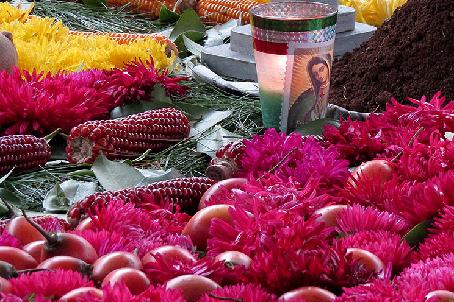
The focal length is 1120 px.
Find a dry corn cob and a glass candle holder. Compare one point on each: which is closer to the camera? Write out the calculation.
Dry corn cob: at (147, 195), depth ≈ 79.9 cm
Glass candle holder: at (293, 61), depth ≈ 91.7 cm
Depths: 79.9 < 91.7
Closer: dry corn cob
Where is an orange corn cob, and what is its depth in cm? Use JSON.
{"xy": [132, 38], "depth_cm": 114.5}
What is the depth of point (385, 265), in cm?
70.1
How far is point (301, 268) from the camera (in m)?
0.678
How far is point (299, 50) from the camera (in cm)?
91.4
